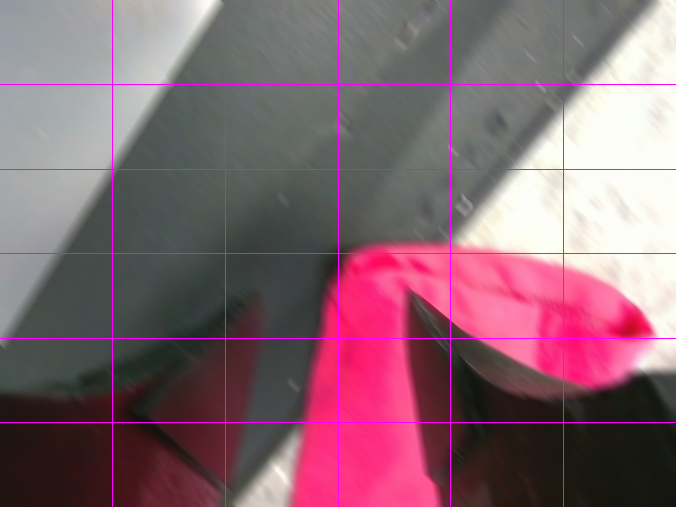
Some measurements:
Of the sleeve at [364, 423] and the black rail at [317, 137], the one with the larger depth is the sleeve.
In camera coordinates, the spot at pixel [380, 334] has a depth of 0.17 metres.
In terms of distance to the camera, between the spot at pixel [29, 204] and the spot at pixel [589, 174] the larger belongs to the spot at pixel [589, 174].
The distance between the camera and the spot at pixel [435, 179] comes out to 0.16 metres.
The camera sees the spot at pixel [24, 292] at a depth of 0.16 metres.
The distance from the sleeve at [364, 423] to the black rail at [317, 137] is 0.12 metres.
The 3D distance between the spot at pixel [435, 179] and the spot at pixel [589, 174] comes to 0.07 metres.
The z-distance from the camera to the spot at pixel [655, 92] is 0.16 metres.
